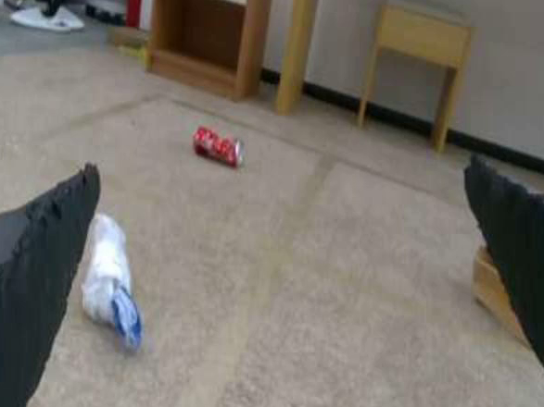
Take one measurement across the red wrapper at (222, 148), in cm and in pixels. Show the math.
True span ≈ 13.4 cm
Edges: (192, 137), (242, 155)
Span in pixels = √((242 - 192)² + (155 - 137)²) = 53 px
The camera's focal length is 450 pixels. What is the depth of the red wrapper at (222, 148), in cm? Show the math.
Depth = focal length × true span / span in pixels = 450 × 13.4 / 53 = 113.8 cm
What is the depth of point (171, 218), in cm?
87.7
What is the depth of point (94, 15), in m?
2.65
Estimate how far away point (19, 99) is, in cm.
124.7
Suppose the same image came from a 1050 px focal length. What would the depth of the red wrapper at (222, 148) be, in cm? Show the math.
Depth = focal length × true span / span in pixels = 1050 × 13.4 / 53 = 265.5 cm
